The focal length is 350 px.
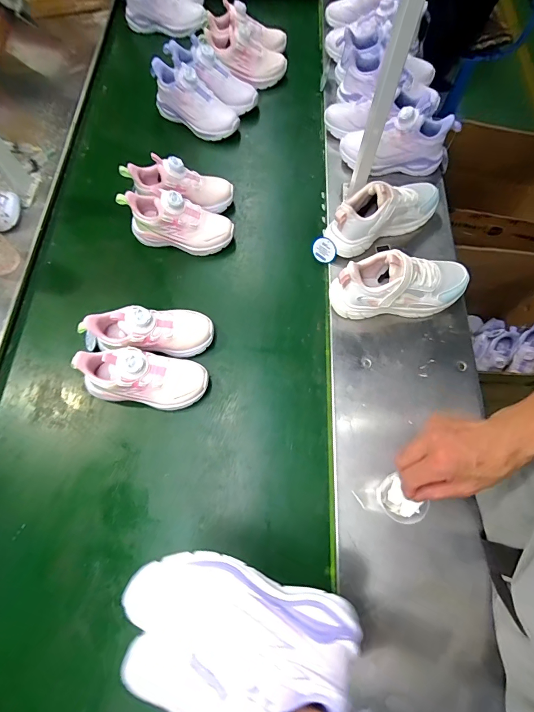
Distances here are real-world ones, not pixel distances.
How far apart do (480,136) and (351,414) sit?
118.1 centimetres

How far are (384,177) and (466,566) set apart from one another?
0.716 m

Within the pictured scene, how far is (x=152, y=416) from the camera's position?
586mm

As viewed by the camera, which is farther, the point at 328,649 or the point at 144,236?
the point at 144,236

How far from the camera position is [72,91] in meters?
0.856

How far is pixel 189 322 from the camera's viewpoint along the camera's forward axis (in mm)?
594

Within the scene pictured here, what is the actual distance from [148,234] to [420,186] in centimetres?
51.3

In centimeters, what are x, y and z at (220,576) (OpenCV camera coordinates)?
(-4.2, 20.0, 32.2)

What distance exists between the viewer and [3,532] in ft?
1.693

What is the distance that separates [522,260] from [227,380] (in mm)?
911

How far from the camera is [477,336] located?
1.173 meters

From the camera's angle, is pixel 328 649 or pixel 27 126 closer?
pixel 328 649

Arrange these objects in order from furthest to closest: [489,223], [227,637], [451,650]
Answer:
[489,223] → [451,650] → [227,637]

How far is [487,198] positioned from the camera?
1.438 metres

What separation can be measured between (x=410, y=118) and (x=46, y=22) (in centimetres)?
102.1

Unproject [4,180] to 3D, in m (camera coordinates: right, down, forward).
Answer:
(-0.497, -0.333, 0.672)

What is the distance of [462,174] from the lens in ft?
4.315

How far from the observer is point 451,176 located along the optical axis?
4.352 feet

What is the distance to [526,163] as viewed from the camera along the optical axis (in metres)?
1.296

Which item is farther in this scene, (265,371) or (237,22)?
(237,22)

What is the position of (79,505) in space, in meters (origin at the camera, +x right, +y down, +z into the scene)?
(-0.281, 0.224, 0.532)

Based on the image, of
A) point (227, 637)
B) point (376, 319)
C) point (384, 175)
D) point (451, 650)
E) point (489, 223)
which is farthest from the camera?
point (489, 223)

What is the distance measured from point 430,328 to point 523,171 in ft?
3.843
